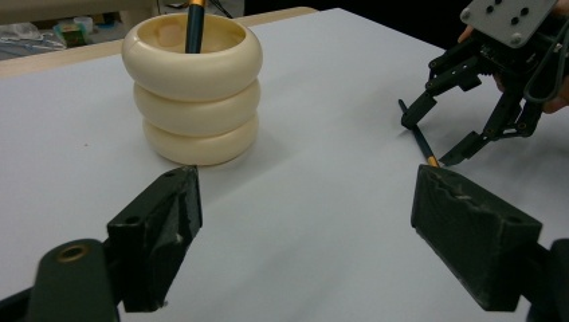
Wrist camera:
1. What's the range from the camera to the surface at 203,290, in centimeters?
It's about 17.8 centimeters away.
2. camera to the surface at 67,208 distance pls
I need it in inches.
Looks like 8.2 inches.
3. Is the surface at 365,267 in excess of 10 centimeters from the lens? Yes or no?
Yes
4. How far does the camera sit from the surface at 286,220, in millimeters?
Somewhere near 223 millimeters.
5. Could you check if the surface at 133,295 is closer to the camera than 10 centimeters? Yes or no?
Yes
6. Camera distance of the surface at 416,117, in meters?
0.306 meters from the camera.
